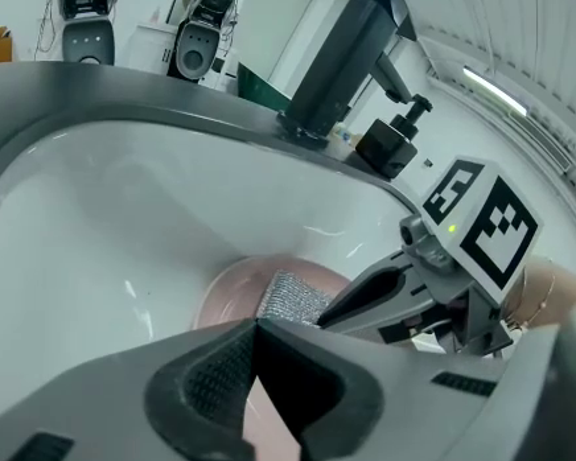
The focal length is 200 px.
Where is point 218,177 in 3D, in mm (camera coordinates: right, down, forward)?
(-53, -42, 146)

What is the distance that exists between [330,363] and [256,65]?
3104mm

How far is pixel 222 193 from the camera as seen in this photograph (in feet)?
0.510

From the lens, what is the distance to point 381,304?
0.503ft

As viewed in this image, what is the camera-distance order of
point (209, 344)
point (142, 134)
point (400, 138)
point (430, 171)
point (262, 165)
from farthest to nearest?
1. point (430, 171)
2. point (400, 138)
3. point (262, 165)
4. point (142, 134)
5. point (209, 344)

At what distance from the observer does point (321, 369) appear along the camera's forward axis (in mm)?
73

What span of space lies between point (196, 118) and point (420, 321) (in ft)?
0.747

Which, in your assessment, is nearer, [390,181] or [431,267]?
[431,267]

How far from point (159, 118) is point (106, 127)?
34 millimetres

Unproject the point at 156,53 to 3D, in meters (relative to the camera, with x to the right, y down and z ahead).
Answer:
(-1.125, -1.635, 1.182)

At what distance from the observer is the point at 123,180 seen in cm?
9.8

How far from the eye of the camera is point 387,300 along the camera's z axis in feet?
0.501

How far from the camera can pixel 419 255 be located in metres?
0.153

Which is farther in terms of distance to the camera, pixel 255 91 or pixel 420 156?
pixel 420 156

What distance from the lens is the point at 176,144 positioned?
11.4 centimetres

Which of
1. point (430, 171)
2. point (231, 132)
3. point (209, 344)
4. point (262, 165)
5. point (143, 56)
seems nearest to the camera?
point (209, 344)

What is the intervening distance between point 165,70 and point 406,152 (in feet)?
7.191

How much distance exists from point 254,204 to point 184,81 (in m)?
0.144

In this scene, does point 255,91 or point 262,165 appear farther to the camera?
point 255,91

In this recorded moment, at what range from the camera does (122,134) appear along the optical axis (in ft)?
0.289

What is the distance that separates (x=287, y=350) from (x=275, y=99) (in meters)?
2.362

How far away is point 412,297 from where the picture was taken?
137 mm

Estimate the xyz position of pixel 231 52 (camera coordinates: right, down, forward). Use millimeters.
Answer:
(-489, -1788, 1520)
